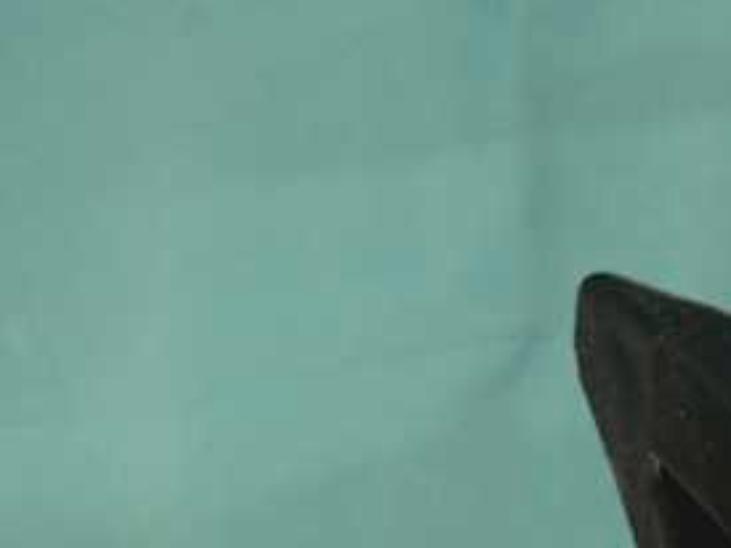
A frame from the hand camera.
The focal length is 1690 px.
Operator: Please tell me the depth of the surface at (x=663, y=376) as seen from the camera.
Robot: About 13.8 cm
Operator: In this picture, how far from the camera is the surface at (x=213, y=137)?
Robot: About 41.7 cm
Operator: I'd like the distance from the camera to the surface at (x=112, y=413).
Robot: About 45.0 cm
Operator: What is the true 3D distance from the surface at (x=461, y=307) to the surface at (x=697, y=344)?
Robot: About 32.1 cm
